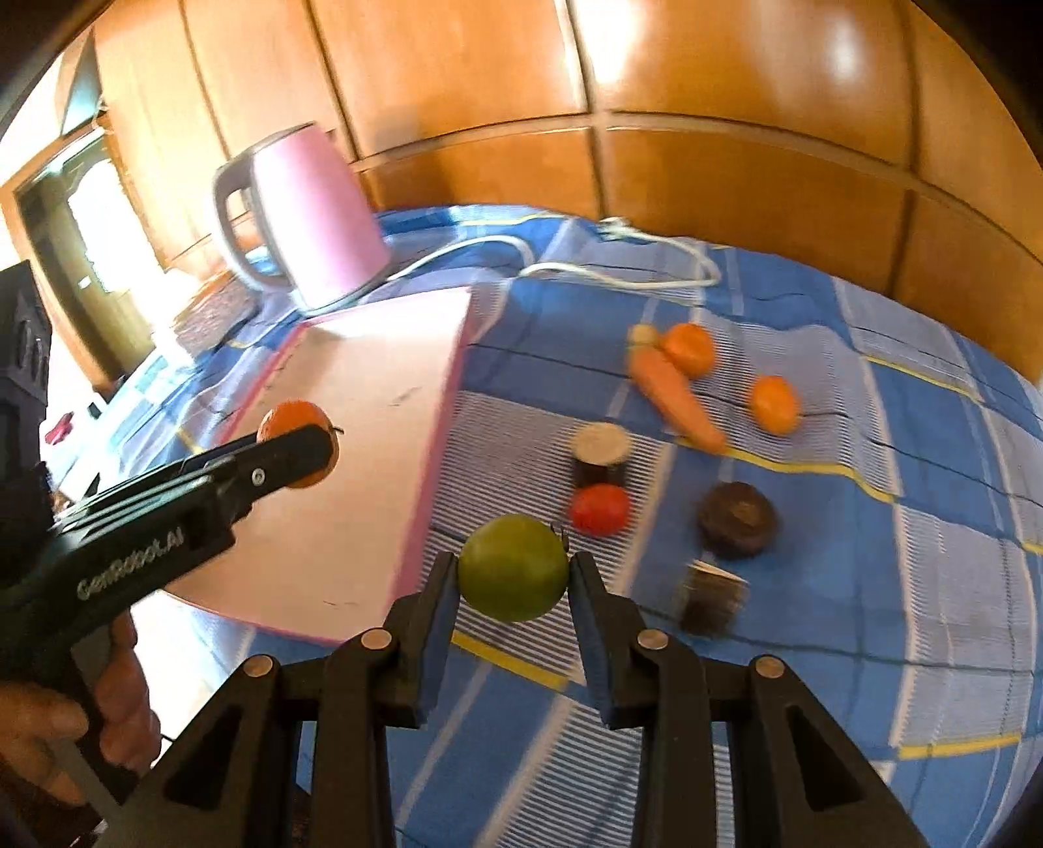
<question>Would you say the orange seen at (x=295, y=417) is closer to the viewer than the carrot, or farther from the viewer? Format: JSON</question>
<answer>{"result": "closer"}</answer>
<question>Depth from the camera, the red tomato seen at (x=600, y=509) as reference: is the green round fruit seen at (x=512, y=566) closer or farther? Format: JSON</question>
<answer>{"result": "closer"}</answer>
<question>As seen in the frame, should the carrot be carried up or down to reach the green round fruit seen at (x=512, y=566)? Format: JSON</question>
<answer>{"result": "down"}</answer>
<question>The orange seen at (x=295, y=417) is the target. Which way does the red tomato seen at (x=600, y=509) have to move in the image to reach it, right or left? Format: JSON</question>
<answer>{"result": "left"}</answer>
